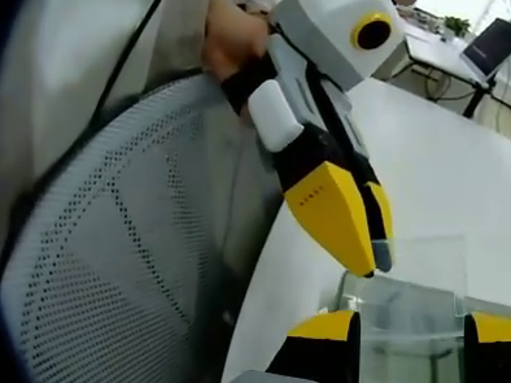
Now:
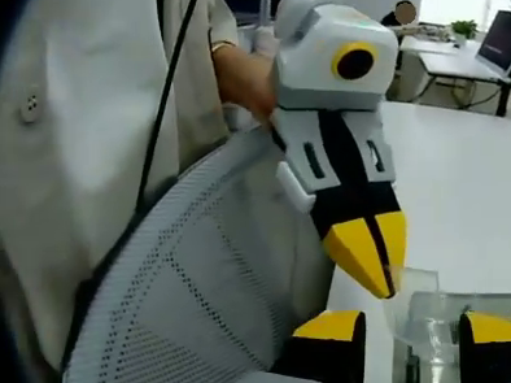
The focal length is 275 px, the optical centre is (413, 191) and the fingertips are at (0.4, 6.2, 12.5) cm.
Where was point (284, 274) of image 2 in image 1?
[220, 225]
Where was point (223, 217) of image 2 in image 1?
[174, 150]
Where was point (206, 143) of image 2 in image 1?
[179, 69]
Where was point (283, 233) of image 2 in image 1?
[224, 181]
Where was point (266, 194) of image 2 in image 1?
[219, 138]
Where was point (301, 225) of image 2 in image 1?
[242, 177]
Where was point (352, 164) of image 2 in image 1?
[336, 127]
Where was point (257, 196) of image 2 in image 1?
[210, 138]
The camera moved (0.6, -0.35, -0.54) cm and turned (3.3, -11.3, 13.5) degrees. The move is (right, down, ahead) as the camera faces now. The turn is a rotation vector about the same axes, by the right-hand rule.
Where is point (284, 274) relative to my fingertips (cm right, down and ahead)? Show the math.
In image 1: (220, 225)
Lens distortion: too large to triangulate
Depth by eye ≈ 25.8 cm
Right of the camera ≈ -13.6 cm
Down from the camera ≈ 8.8 cm
From the fingertips = (right, down, depth) - fingertips = (-13.6, 8.8, 25.8) - (0.4, 6.2, 12.5) = (-14.0, 2.6, 13.3) cm
Between the fingers? no
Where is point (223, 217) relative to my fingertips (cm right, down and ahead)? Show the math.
In image 1: (174, 150)
Lens distortion: too large to triangulate
Depth by eye ≈ 19.7 cm
Right of the camera ≈ -16.5 cm
Down from the camera ≈ 2.3 cm
From the fingertips = (right, down, depth) - fingertips = (-16.5, 2.3, 19.7) - (0.4, 6.2, 12.5) = (-16.9, -3.9, 7.2) cm
Between the fingers? no
